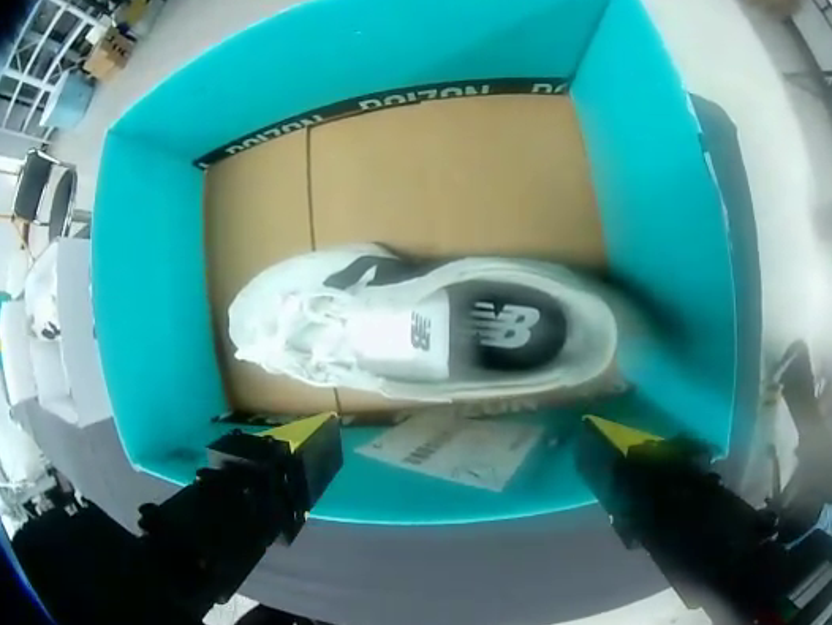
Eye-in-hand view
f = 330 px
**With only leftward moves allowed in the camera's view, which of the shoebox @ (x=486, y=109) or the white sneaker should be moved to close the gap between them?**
the shoebox

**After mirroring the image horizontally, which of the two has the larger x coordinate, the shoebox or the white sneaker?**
the white sneaker

